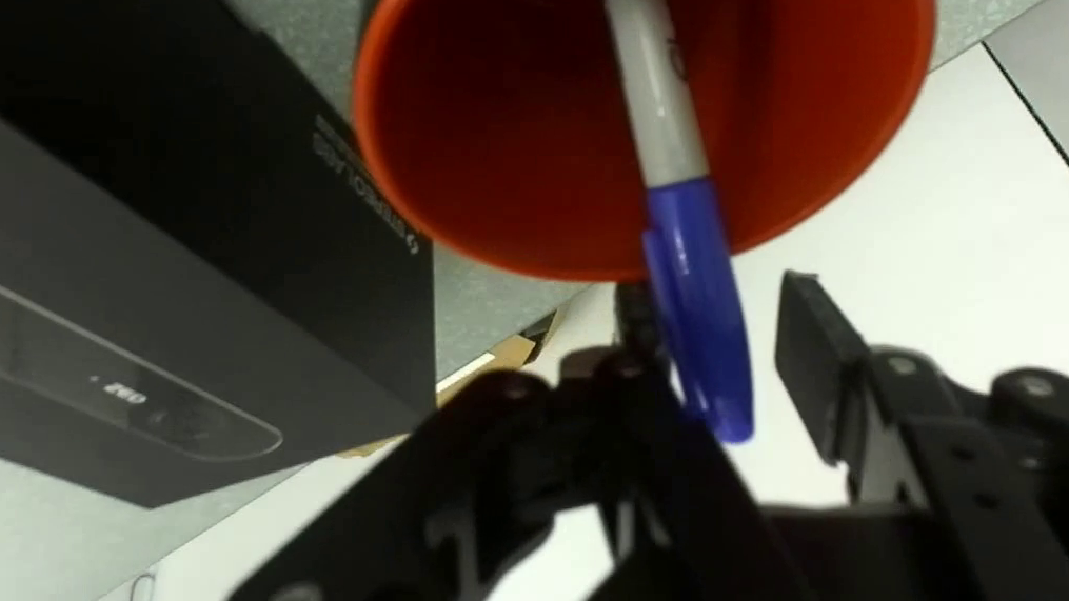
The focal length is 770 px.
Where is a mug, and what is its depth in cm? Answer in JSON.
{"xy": [518, 84], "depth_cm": 17.3}
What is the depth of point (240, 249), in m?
0.161
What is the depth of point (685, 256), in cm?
13.6
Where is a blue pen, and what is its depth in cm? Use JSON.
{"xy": [694, 296], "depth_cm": 13.6}
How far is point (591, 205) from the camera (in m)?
0.161
